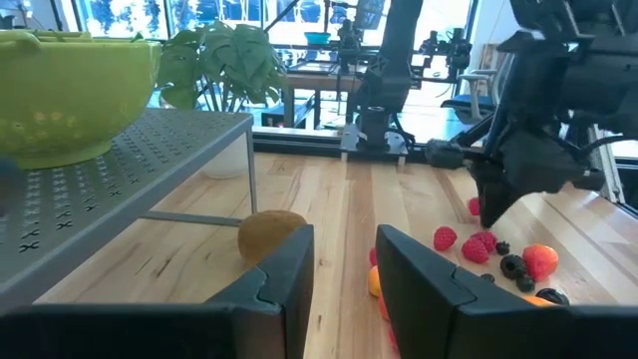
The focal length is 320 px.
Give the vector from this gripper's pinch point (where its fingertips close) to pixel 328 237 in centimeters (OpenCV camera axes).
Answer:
(-0.2, 4.5, 26.7)

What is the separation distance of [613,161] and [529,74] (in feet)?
1.129

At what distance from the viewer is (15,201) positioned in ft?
0.511

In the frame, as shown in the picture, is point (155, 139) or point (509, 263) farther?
point (509, 263)

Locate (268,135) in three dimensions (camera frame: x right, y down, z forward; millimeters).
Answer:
(-112, -101, 684)

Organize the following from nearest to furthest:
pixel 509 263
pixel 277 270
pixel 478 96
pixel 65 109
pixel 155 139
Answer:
pixel 277 270 → pixel 65 109 → pixel 155 139 → pixel 509 263 → pixel 478 96

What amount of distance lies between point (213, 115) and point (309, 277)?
0.951 ft

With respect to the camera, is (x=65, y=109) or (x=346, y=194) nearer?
(x=65, y=109)

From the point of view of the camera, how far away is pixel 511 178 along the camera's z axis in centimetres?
31.9

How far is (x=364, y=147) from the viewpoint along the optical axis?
2.005 ft

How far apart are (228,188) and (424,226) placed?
0.932ft

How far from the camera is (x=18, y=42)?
14.0 centimetres

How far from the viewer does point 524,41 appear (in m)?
0.319

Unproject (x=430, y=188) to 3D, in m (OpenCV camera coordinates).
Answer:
(0.172, 0.010, 0.509)

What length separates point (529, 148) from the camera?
1.016 feet

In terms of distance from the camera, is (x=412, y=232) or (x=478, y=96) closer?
(x=412, y=232)

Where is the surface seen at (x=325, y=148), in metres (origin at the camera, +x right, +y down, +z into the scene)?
(0.008, -0.067, 0.629)

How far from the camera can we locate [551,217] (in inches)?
17.25

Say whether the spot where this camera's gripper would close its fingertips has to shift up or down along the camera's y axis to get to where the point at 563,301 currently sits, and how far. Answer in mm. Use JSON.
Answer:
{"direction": "down", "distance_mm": 80}

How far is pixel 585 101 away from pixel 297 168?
1.320ft

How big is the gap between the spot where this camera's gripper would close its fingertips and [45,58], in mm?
164

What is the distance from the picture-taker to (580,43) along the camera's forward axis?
0.278 meters

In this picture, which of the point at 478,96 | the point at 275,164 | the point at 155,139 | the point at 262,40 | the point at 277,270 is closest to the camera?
the point at 277,270

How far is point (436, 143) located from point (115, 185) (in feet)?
1.047

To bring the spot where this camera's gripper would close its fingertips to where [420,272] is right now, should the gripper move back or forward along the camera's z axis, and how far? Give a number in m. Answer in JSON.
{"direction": "back", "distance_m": 0.038}

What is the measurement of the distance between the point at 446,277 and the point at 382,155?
0.540 m

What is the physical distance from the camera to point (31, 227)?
0.441 feet
